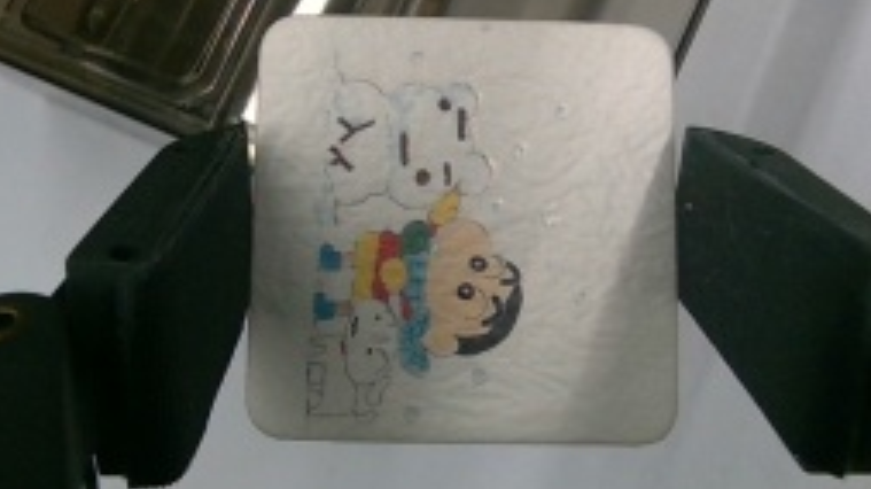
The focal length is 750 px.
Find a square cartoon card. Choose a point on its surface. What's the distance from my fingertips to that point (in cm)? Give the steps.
Where the fingertips would meet: pixel (484, 218), depth ≈ 11.2 cm
Square cartoon card: pixel (463, 304), depth ≈ 9.9 cm
Forward = object depth - fingertip depth = 9.9 - 11.2 = -1.3 cm
Right of the fingertips ≈ -0.4 cm
Down from the fingertips ≈ 1.1 cm
Distance = √(forward² + right² + down²) = √((-1.3)² + (-0.4)² + 1.1²) = 1.7 cm
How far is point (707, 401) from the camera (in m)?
0.209
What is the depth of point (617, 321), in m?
0.099
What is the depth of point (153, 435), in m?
0.071
